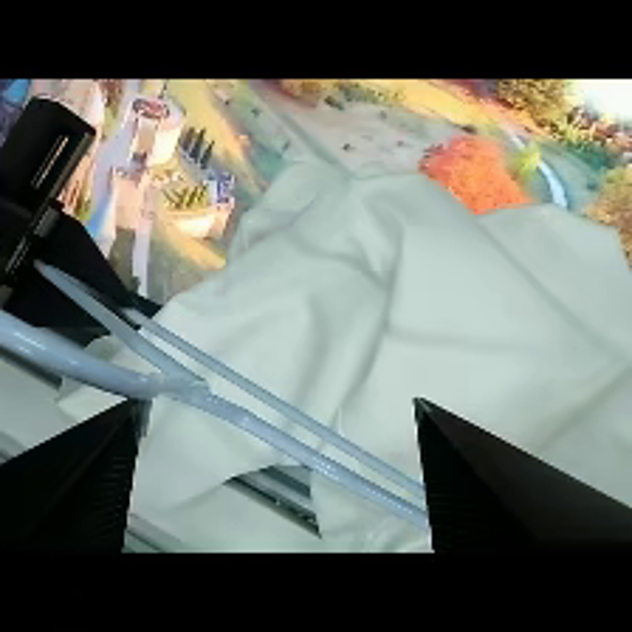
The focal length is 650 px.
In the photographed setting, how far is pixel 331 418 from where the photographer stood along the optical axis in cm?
48.8

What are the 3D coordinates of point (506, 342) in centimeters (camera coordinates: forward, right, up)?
(45.9, 16.6, 0.4)

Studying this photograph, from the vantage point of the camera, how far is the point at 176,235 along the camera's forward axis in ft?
1.796

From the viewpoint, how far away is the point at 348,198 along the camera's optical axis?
1.540 feet

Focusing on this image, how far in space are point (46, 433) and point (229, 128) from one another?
1.060 feet

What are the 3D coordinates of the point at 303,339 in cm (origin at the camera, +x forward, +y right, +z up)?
(48.4, 2.3, 0.6)

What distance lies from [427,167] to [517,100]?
0.075 meters

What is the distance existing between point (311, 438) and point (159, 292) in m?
0.184

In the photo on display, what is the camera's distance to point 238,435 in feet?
1.626

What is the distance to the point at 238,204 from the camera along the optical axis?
0.528 metres

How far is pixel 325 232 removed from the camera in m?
0.471

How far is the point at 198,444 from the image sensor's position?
0.505 metres

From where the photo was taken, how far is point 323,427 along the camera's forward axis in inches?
19.05

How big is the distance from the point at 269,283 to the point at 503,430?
0.201 meters

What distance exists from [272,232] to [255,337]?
84mm

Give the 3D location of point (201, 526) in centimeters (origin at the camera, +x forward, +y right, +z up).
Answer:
(55.1, -6.1, -15.2)

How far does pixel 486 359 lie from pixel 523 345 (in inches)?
1.05

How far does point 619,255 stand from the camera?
440 millimetres
